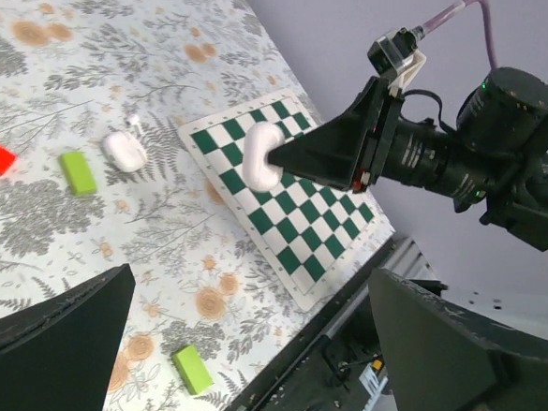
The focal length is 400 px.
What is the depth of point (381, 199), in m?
0.873
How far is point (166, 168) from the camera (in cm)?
55.2
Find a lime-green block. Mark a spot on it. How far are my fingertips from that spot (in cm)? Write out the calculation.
Where the fingertips would meet: at (248, 276), depth ~ 14.9 cm
Lime-green block: at (72, 159), depth ~ 45.9 cm
Forward = object depth - fingertip depth = 45.9 - 14.9 = 31.0 cm
Right of the fingertips ~ -20.6 cm
Down from the fingertips ~ -9.4 cm
Total distance = sqrt(forward**2 + right**2 + down**2) = sqrt(31.0**2 + (-20.6)**2 + (-9.4)**2) = 38.4 cm
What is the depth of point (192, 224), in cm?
54.1
